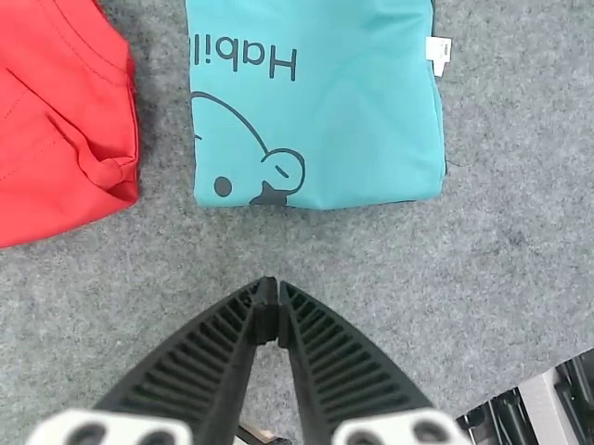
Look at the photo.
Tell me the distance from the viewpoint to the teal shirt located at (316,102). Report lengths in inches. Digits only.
10
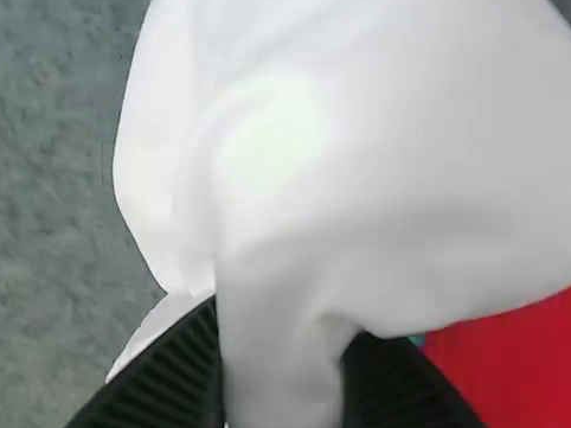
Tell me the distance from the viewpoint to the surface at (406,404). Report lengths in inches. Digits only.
4
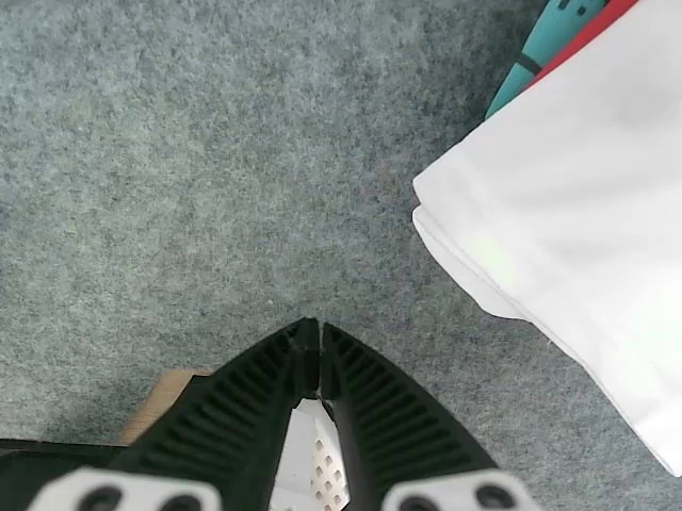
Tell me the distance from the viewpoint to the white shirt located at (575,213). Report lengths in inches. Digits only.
6
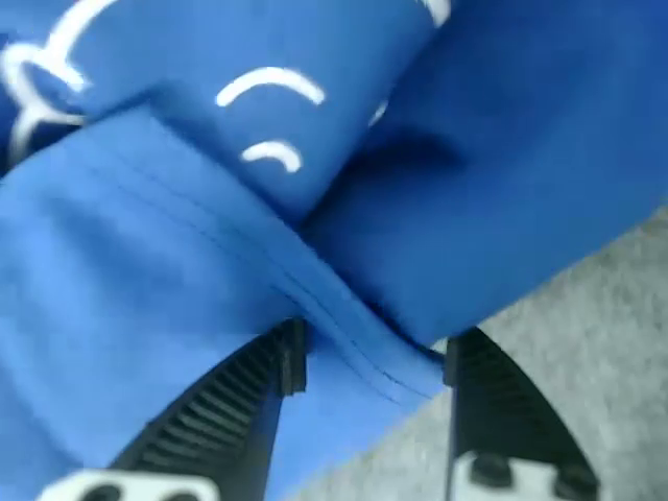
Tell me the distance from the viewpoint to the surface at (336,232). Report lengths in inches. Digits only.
5
